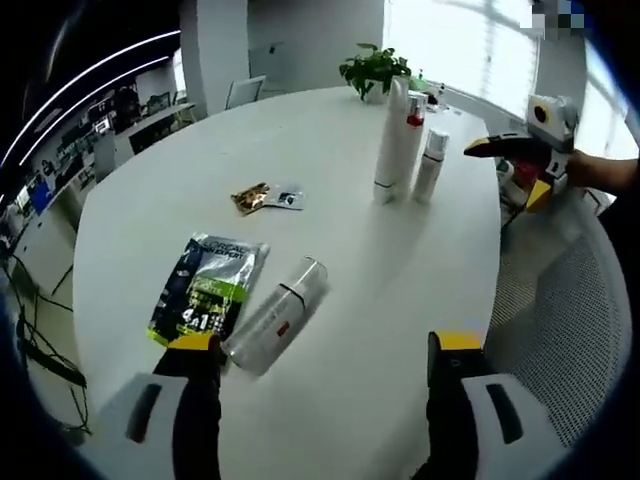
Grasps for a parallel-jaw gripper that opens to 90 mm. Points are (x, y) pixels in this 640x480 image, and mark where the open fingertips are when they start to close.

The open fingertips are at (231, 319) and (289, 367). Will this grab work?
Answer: Yes

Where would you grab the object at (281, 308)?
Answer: [[262, 295], [313, 326]]

